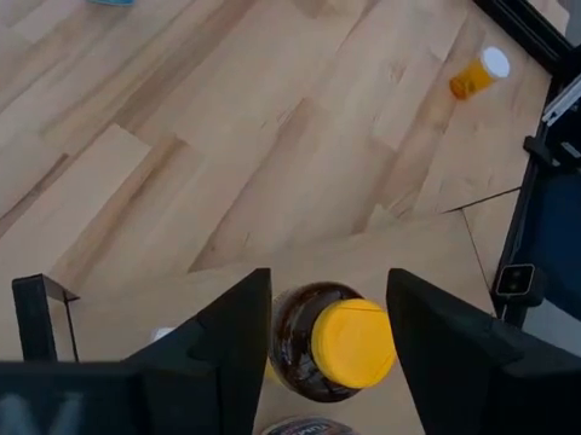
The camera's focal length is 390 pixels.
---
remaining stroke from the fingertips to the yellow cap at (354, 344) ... 76 millimeters
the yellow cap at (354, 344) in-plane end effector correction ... right by 20 millimeters, down by 77 millimeters
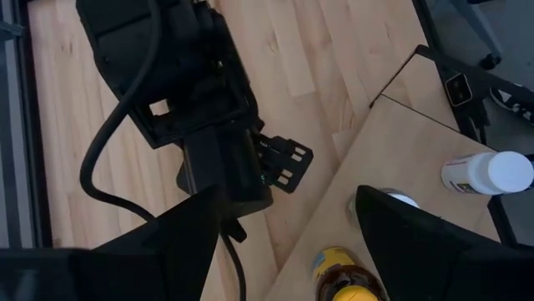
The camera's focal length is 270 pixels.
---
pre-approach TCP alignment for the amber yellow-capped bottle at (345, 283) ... right by 65 millimeters, down by 156 millimeters
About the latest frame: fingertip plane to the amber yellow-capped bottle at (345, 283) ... 109 millimeters
